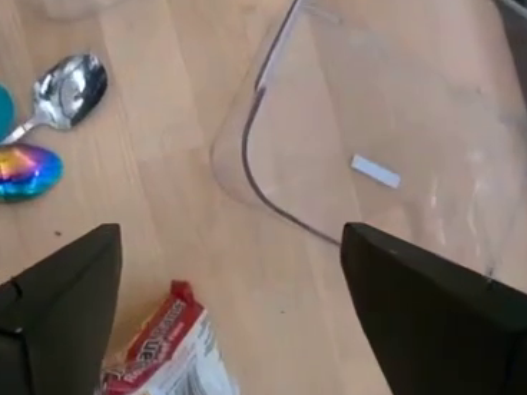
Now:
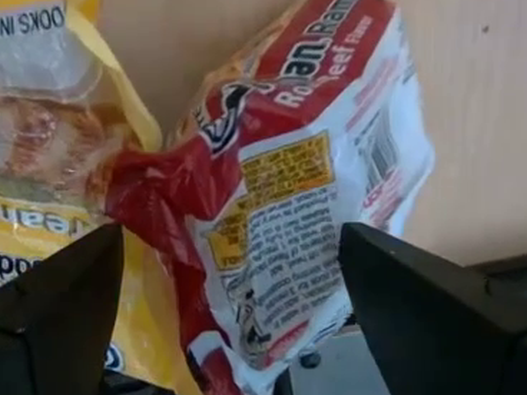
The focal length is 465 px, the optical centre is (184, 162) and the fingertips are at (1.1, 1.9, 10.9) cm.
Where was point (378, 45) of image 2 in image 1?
[184, 339]
